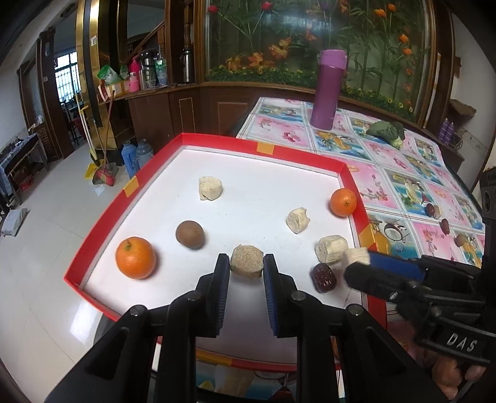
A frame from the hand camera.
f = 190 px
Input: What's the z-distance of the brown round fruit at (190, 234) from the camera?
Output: About 146 millimeters.
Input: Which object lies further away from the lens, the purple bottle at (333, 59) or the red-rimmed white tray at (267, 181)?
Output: The purple bottle.
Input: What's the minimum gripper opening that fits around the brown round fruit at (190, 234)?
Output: About 25 millimeters.
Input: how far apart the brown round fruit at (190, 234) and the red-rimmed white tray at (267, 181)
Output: About 126 millimeters.
